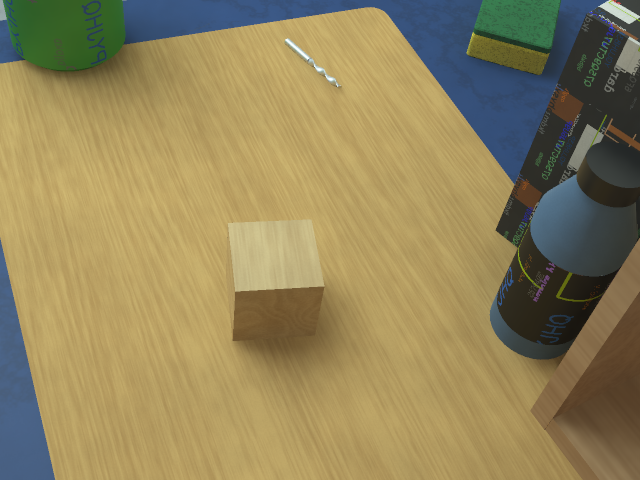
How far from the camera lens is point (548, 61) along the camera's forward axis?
637 mm

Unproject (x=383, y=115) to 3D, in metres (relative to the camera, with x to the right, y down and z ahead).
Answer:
(0.044, -0.087, 0.573)

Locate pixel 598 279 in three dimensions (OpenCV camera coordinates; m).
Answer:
(0.136, 0.019, 0.400)

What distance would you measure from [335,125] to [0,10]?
1408 millimetres

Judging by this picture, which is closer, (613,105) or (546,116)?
(613,105)

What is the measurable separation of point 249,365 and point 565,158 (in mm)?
203

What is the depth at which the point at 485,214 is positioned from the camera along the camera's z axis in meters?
0.522

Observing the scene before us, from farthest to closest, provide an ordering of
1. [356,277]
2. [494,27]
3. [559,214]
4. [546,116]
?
[494,27], [356,277], [546,116], [559,214]

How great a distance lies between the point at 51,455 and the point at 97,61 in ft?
0.937

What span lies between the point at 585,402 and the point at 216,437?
0.191 m

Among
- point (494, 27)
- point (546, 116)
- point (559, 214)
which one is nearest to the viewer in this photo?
point (559, 214)

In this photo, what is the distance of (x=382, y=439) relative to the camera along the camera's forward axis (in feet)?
1.355

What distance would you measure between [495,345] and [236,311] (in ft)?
0.485

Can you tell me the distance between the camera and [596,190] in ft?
1.217

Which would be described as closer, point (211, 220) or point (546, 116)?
point (546, 116)

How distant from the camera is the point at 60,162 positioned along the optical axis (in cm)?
51.0

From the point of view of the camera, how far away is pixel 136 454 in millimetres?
394

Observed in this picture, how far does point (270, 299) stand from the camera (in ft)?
1.365

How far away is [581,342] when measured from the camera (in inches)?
14.86

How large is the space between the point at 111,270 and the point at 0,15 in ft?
4.760

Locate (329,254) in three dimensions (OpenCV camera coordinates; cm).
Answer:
(0.6, 0.9, 48.7)

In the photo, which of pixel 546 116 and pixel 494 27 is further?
pixel 494 27

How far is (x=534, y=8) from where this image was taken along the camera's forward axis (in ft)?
2.079
